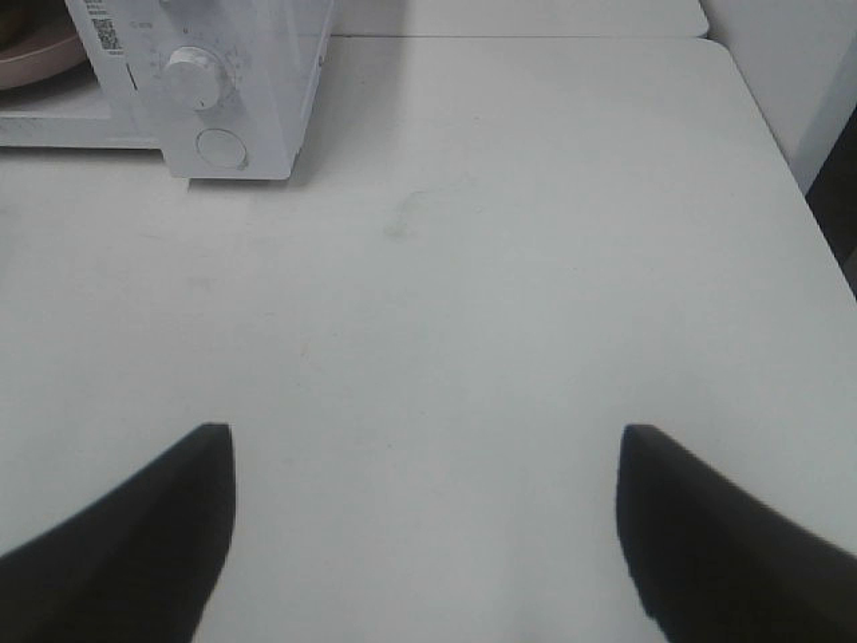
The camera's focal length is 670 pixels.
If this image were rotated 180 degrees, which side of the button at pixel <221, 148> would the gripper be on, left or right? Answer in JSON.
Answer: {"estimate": "left"}
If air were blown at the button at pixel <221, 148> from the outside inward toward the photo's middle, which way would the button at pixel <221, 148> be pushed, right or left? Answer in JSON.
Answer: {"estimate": "right"}
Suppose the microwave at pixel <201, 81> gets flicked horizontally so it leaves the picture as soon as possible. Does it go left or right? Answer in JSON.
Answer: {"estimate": "left"}
